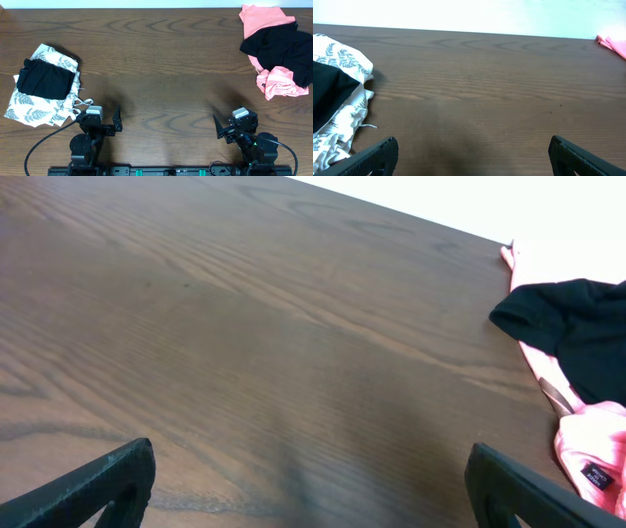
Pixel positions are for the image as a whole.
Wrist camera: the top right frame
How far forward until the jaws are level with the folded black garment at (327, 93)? 0.107 m
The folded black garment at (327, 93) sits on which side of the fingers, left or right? Left
